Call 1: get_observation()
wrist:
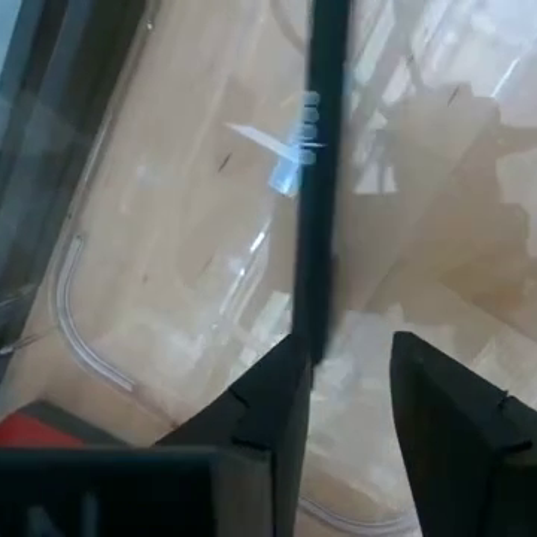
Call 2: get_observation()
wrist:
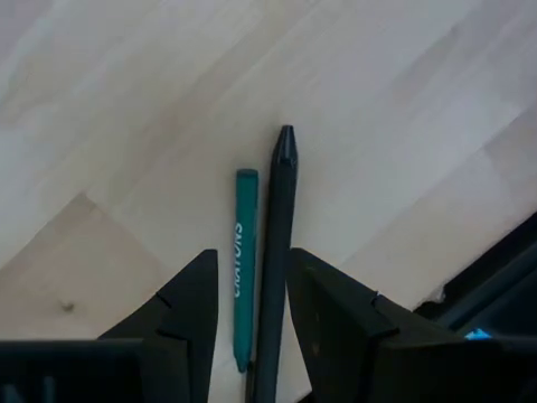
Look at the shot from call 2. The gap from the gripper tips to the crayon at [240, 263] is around thirty-three millimetres.
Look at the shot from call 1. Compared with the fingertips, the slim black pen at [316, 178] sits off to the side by eight millimetres left.
